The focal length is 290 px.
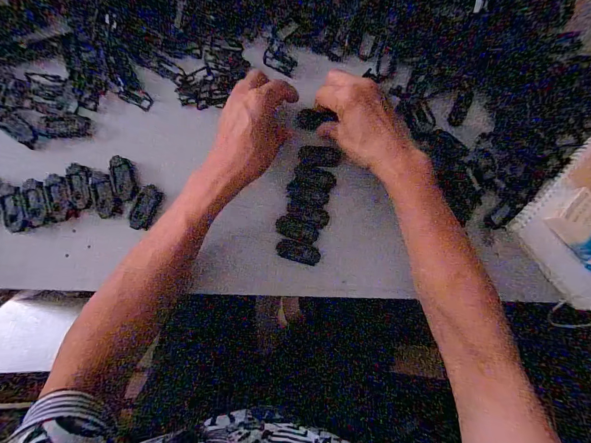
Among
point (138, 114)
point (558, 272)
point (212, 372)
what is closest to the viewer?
point (212, 372)

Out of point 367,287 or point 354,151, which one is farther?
point 367,287

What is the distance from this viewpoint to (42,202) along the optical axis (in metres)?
0.312

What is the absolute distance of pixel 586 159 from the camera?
38.6 centimetres

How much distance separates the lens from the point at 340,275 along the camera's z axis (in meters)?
0.351

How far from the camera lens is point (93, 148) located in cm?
32.4

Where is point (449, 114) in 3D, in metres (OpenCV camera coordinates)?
(0.201, -0.140, 0.381)

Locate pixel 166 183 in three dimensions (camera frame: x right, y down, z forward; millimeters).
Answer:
(-147, -43, 334)

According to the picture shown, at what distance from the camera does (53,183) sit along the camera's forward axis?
1.030 ft

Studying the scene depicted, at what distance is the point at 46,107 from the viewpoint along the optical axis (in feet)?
1.065

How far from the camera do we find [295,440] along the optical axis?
27.1 centimetres

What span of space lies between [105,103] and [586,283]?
622mm

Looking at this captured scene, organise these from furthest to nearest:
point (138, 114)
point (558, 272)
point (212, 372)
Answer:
point (558, 272) → point (138, 114) → point (212, 372)

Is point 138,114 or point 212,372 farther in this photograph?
point 138,114

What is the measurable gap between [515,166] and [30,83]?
23.27 inches

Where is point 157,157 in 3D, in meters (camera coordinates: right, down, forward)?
(-0.157, -0.073, 0.333)

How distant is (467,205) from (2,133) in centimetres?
54.5

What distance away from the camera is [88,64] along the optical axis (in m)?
0.331

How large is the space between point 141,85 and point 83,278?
0.745ft

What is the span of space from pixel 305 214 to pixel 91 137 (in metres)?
0.256

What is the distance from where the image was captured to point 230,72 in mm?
357

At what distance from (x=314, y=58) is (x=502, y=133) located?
0.263m
